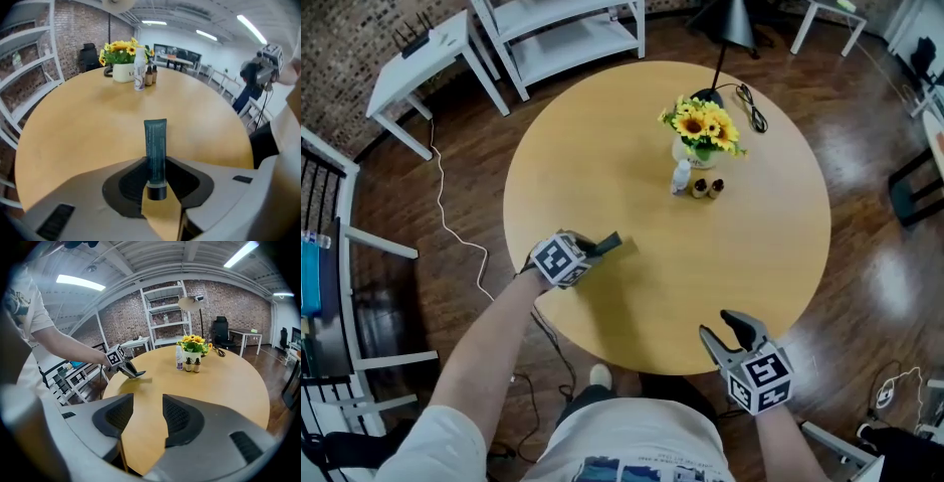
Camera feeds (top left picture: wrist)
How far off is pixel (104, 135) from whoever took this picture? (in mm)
151 mm
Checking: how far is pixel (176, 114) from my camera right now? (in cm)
21.7 cm
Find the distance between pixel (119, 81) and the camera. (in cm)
31.4 cm
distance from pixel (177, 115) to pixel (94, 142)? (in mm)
209 mm
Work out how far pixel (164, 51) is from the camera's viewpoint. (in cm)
414.0 cm
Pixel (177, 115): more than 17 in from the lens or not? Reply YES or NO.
NO
